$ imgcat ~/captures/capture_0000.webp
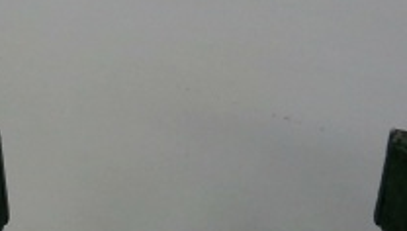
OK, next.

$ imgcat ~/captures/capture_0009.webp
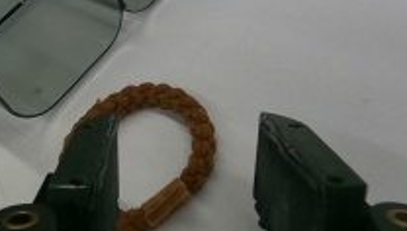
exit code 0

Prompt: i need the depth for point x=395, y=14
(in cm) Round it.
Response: 16 centimeters

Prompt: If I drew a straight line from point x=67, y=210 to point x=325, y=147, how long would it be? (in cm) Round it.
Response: 5 centimeters

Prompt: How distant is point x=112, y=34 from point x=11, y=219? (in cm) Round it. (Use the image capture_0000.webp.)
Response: 12 centimeters

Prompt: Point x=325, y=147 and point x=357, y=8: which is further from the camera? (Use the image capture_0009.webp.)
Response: Point x=357, y=8

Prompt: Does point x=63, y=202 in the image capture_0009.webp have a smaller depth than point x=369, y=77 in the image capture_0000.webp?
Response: Yes

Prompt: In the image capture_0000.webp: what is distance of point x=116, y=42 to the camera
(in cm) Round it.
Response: 23 centimeters

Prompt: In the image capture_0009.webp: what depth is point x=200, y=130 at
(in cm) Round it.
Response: 14 centimeters

